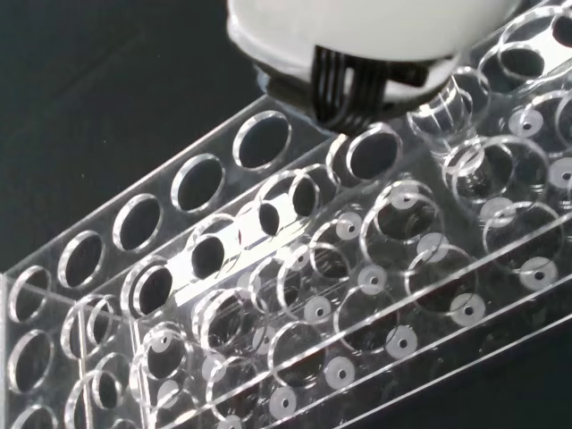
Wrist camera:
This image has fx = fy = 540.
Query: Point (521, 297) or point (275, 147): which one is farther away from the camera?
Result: point (275, 147)
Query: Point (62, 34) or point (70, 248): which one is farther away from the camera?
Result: point (62, 34)
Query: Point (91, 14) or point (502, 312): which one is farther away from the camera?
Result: point (91, 14)
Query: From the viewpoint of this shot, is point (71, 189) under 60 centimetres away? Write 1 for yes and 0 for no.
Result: 1
